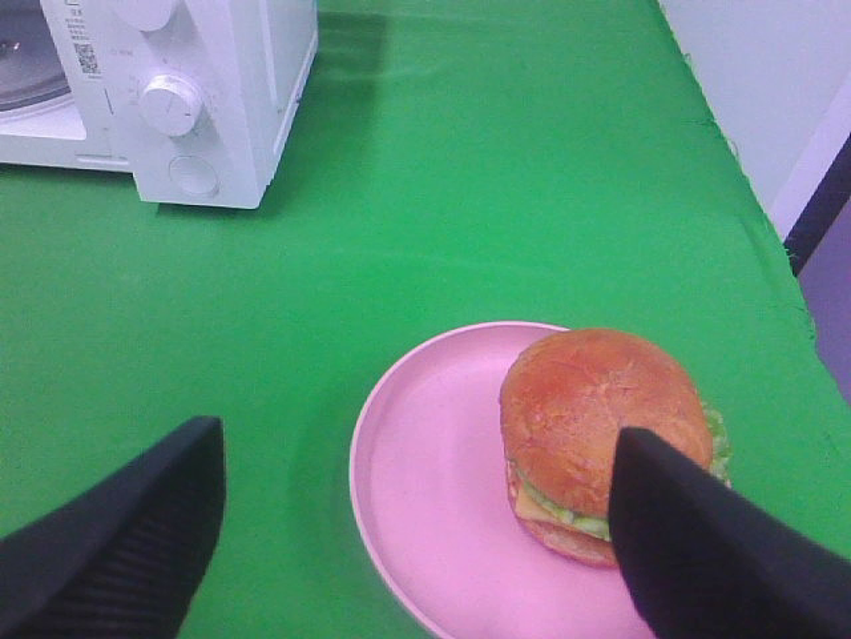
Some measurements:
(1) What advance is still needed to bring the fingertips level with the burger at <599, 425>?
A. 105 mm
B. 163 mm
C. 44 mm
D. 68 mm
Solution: B.
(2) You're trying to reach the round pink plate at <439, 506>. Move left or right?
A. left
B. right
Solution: B.
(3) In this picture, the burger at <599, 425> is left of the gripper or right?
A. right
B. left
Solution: A.
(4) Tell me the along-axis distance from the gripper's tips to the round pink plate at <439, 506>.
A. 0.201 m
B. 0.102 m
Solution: A.
